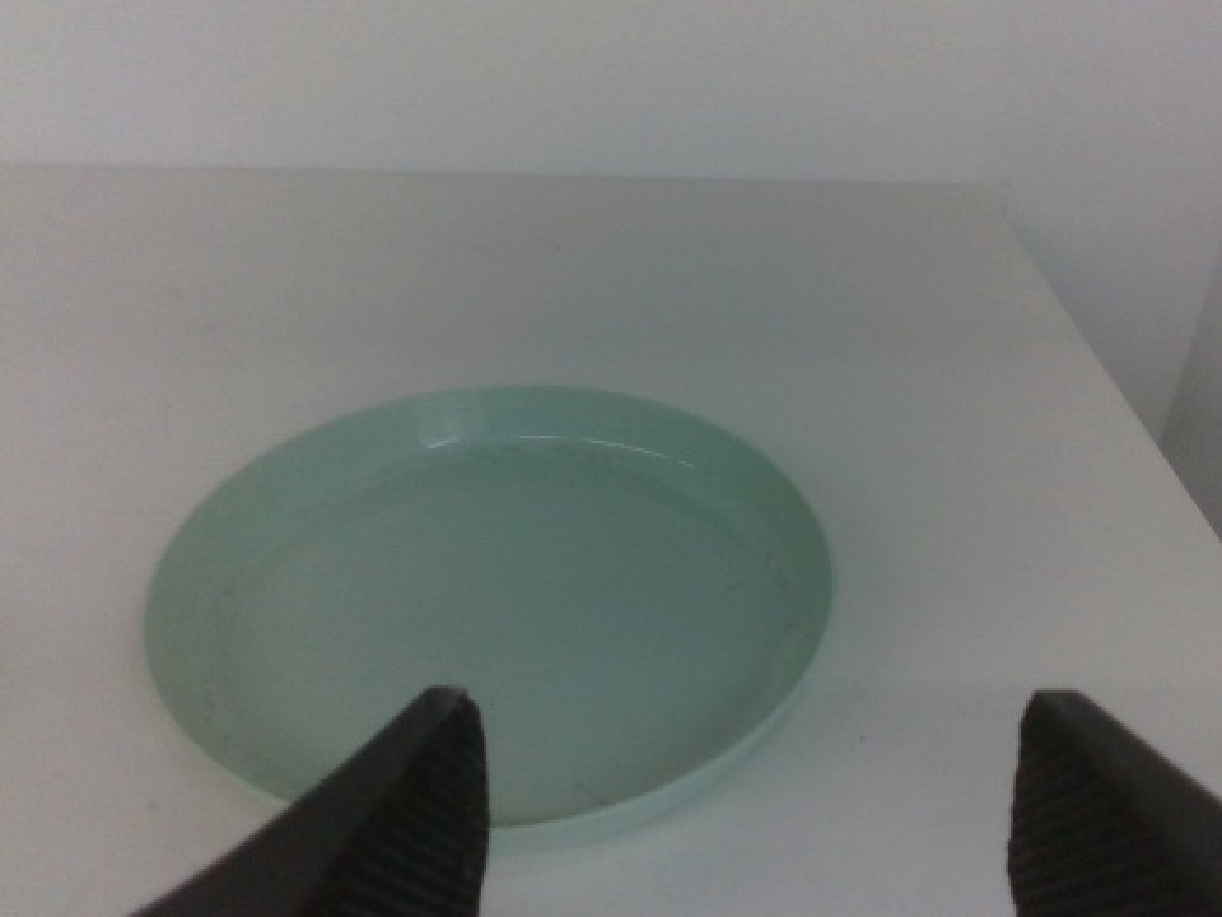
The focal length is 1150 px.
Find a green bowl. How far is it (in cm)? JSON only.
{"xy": [495, 592], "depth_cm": 34.1}
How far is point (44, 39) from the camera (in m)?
0.57
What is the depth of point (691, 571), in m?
0.35
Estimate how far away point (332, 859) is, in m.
0.08
